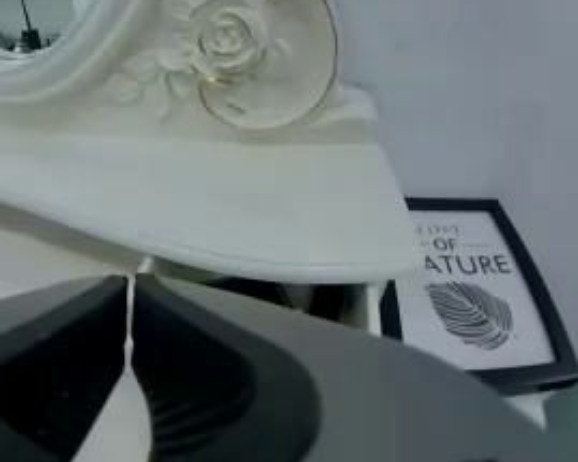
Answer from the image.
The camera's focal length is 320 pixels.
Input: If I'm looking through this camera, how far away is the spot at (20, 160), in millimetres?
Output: 249mm
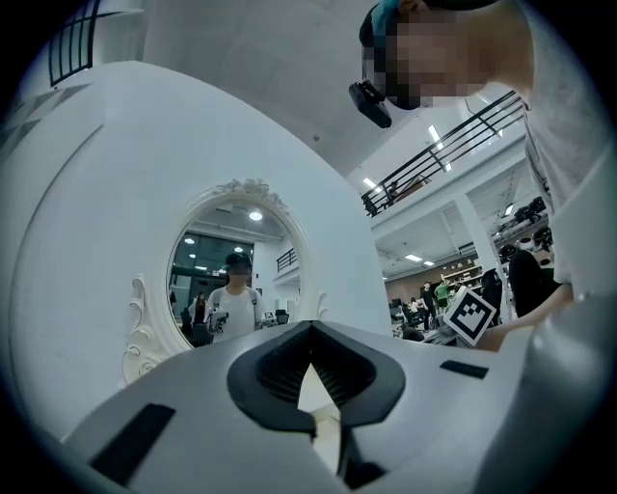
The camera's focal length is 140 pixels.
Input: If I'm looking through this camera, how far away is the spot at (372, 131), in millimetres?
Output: 3205mm
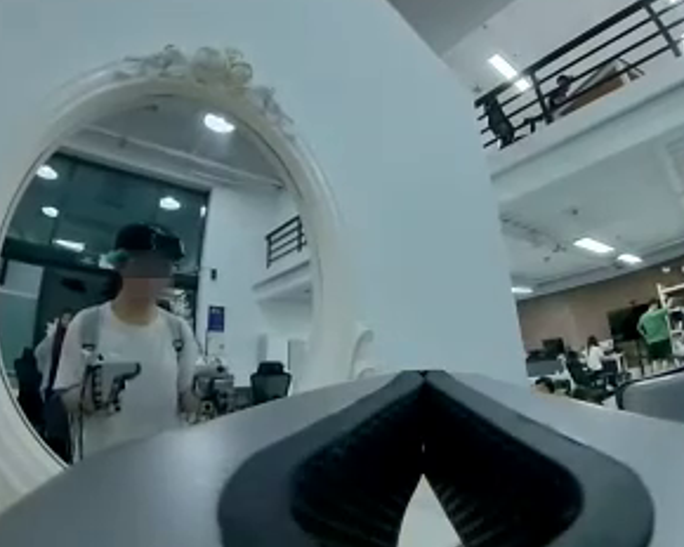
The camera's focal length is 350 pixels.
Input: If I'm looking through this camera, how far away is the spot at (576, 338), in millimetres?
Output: 5742mm
